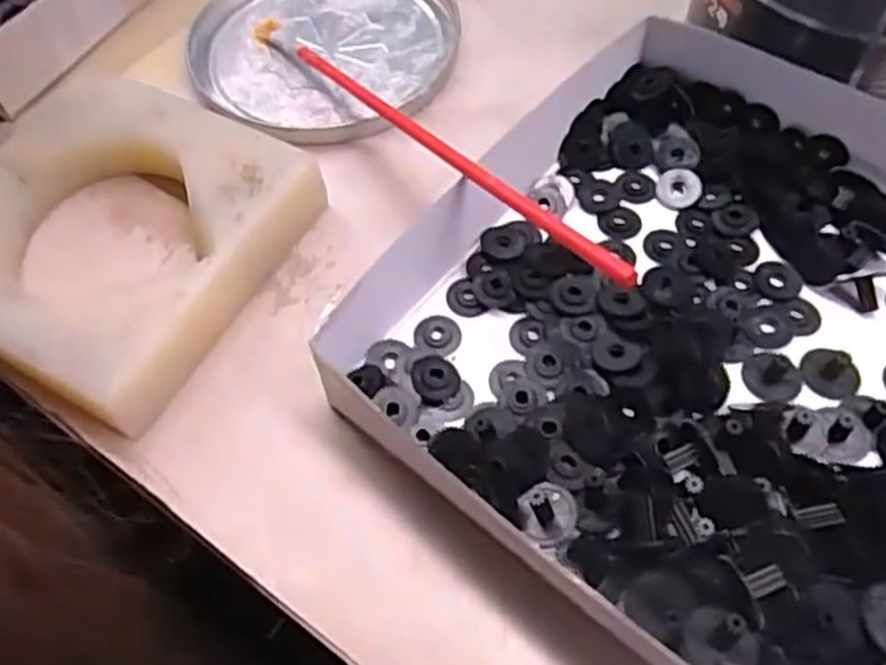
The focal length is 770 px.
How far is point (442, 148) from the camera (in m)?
0.30
